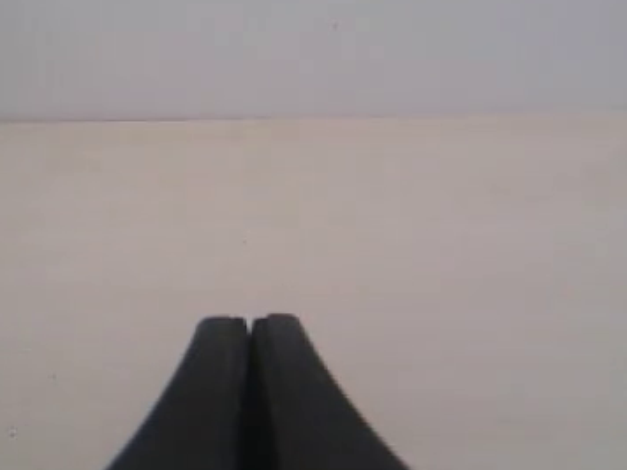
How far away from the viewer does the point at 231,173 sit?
24.85 inches

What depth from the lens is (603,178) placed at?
2.131ft

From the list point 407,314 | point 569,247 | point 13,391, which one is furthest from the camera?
point 569,247

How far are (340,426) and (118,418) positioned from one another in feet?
1.189

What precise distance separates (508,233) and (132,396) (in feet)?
0.894

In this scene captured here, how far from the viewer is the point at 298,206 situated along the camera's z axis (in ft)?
1.967

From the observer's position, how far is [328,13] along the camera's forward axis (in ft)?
2.151

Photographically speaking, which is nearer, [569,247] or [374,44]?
[569,247]

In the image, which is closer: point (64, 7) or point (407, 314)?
point (407, 314)

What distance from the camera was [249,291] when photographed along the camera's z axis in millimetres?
519

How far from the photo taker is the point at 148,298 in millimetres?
509

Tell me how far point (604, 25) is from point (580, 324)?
11.29 inches

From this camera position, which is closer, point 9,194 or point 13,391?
point 13,391

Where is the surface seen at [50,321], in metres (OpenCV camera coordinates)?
(-0.148, 0.049, 0.488)

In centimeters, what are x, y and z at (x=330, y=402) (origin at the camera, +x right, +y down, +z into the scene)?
(0.2, 1.7, 9.5)

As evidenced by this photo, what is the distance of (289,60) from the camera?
2.220 ft

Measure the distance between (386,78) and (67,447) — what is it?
1.311 feet

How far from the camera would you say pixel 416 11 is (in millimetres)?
662

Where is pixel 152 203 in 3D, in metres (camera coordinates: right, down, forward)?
(-0.111, -0.021, 0.593)

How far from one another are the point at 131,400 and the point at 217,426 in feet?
1.208

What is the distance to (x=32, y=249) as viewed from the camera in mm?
544

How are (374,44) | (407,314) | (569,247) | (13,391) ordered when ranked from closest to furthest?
1. (13,391)
2. (407,314)
3. (569,247)
4. (374,44)

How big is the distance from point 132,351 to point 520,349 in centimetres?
20.9
